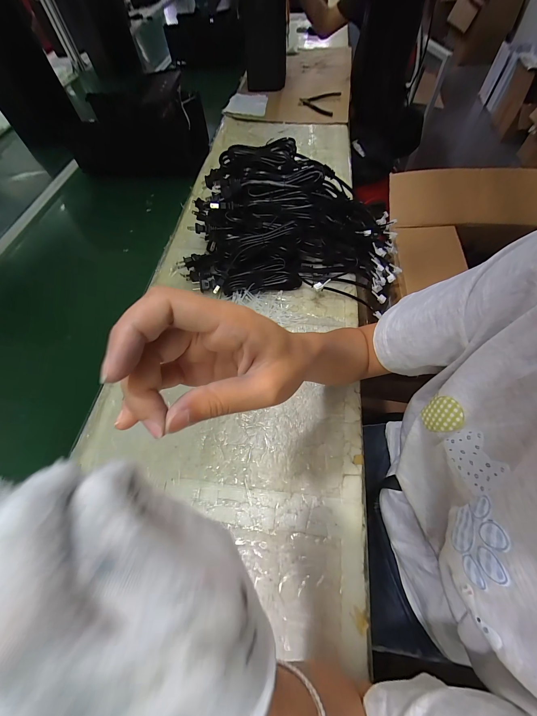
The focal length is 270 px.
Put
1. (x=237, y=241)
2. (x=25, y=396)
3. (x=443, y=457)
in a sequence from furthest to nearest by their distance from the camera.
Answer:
(x=25, y=396) → (x=237, y=241) → (x=443, y=457)

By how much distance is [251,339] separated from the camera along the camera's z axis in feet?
0.477

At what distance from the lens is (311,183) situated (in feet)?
1.650

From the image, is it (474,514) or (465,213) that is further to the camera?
(465,213)

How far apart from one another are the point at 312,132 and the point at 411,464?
3.247 feet

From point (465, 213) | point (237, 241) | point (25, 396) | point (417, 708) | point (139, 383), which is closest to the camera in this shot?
point (139, 383)

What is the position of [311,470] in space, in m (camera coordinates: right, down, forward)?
(0.060, 0.156, 0.374)

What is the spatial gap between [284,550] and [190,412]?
292 mm

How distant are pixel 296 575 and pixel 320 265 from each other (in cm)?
51.1

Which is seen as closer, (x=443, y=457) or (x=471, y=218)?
(x=443, y=457)

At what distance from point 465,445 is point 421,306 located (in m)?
0.154

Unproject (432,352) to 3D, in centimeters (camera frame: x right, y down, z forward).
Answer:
(18.4, -0.6, 30.2)

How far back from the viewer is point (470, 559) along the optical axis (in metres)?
0.224

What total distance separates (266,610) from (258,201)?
62.4 cm

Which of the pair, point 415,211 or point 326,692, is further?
point 415,211

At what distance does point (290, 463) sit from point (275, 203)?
464mm

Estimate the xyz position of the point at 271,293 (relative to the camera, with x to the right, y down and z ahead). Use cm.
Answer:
(0.5, -12.5, 52.6)

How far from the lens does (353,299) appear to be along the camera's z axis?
0.522 meters

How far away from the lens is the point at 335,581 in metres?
0.313

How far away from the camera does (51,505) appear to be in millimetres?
75

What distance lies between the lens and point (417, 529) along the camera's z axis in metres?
0.393

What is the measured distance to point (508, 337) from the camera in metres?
0.232

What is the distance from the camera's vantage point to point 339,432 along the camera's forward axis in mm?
397
